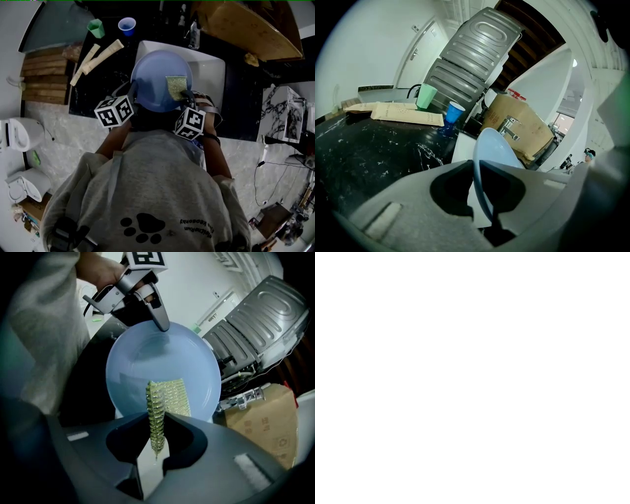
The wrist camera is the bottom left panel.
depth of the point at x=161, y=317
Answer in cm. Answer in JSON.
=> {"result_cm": 13.1}
